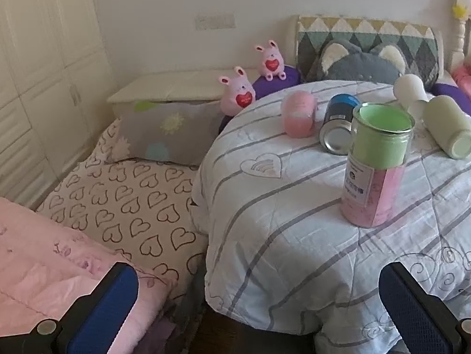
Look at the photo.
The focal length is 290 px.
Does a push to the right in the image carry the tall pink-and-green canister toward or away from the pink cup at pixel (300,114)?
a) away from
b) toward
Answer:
a)
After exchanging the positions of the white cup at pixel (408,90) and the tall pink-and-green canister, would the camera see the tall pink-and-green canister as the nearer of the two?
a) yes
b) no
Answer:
b)
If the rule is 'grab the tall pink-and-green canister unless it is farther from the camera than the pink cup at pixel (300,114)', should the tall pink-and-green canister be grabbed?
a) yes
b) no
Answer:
a)
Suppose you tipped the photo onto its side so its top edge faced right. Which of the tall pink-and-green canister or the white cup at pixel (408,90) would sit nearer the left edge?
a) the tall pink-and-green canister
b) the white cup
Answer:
a)
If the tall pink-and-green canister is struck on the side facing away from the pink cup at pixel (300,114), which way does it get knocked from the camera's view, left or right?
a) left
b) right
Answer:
a)
